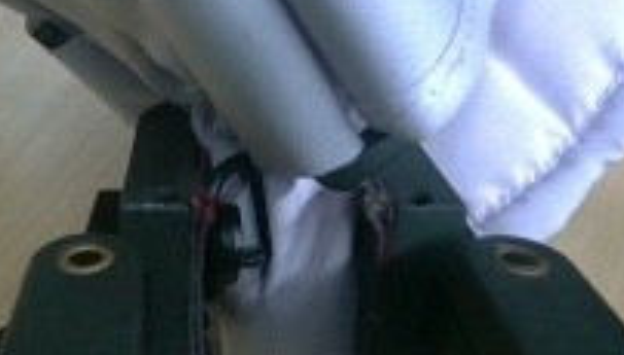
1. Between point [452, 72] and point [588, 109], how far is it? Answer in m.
0.034
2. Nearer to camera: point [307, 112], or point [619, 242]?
point [307, 112]
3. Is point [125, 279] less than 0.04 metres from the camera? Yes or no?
No.
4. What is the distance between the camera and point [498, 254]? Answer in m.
0.079
